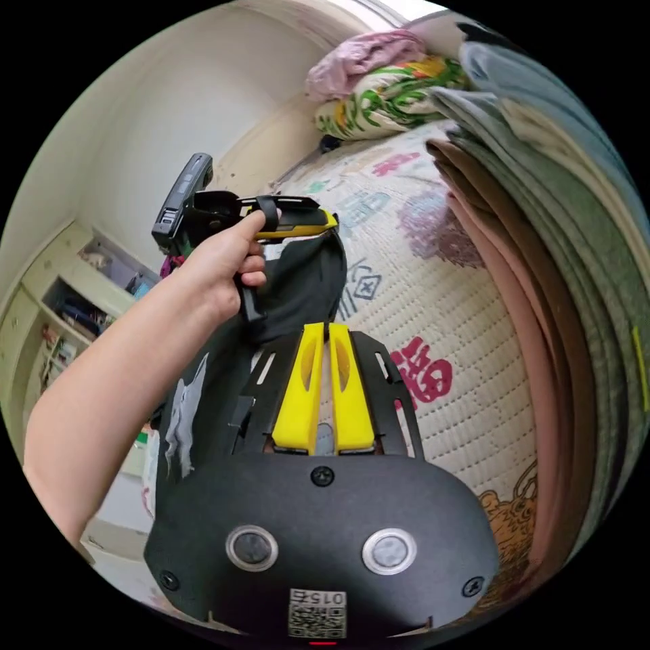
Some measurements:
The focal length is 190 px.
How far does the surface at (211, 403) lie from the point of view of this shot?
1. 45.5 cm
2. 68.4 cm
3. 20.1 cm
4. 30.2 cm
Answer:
4. 30.2 cm
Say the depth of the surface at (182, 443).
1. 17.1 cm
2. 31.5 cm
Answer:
2. 31.5 cm
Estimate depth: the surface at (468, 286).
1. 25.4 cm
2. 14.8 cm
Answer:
2. 14.8 cm
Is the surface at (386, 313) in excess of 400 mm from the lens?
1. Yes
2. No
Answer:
2. No
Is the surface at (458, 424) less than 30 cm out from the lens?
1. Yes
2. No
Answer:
1. Yes
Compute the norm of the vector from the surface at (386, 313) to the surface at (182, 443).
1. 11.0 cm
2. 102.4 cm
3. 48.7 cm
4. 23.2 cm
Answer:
3. 48.7 cm
